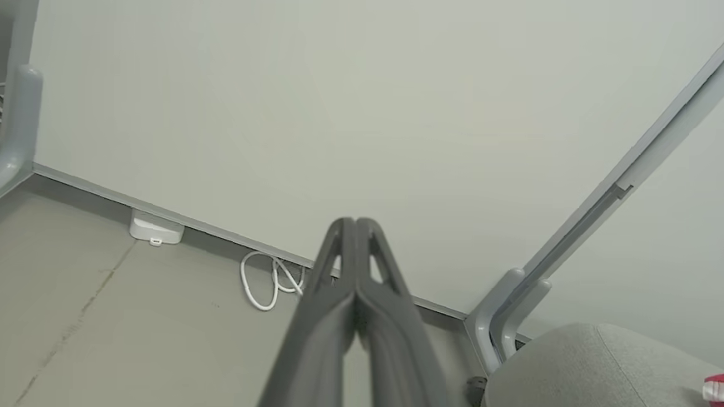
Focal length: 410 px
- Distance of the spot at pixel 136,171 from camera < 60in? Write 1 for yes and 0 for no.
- 1
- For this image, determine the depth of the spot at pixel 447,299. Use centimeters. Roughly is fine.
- 91cm
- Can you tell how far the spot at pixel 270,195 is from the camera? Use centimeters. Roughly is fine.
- 75cm
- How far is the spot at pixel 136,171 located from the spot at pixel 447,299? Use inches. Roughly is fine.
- 27in
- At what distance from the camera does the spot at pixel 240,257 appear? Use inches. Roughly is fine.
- 34in
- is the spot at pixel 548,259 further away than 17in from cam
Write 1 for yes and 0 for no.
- 1
